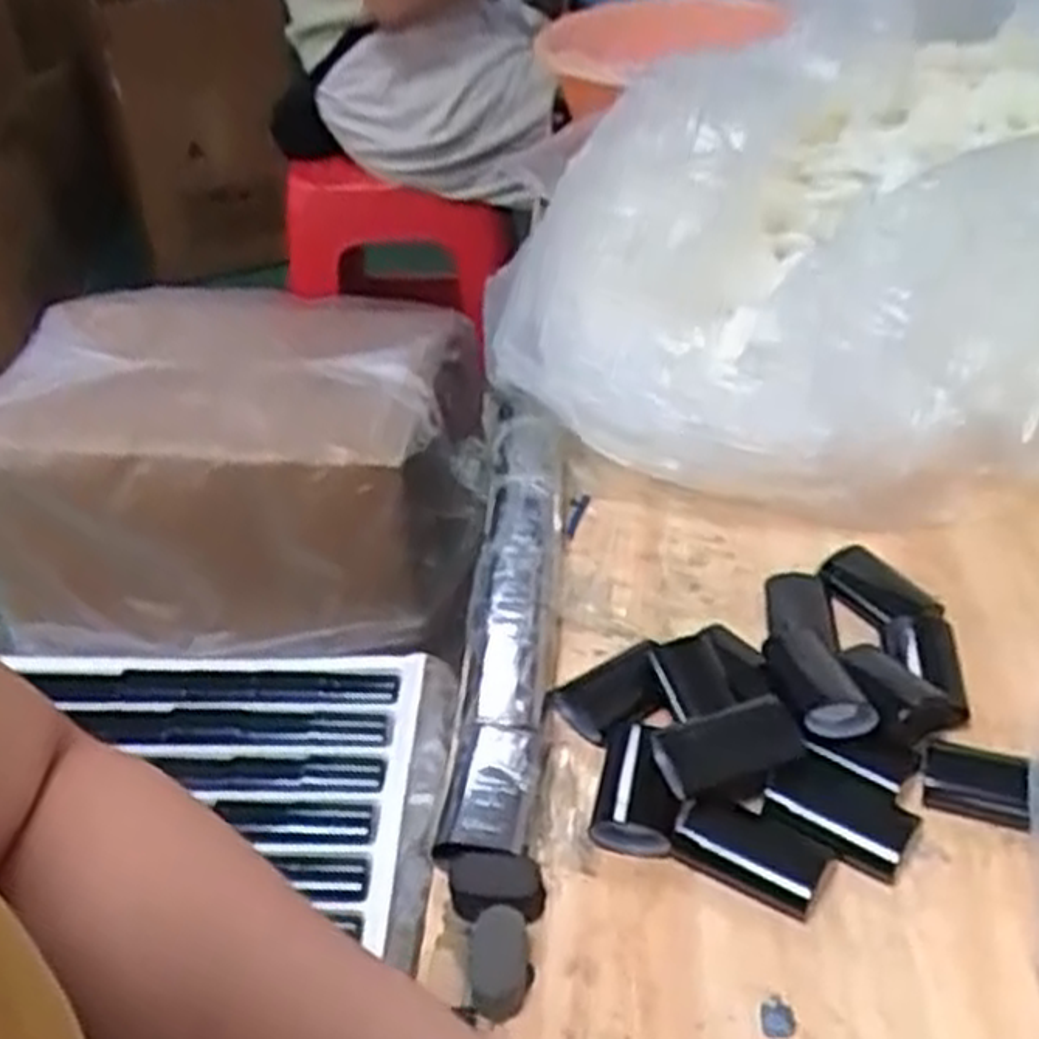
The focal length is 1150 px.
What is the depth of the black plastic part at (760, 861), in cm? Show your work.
Endpoints: (676, 816), (819, 886)
Physical size ≈ 6.4 cm
Size in pixels = √((819 - 676)² + (886 - 816)²) = 159 px
Distance = focal length × physical size / size in pixels = 1150 × 6.4 / 159 = 46.3 cm
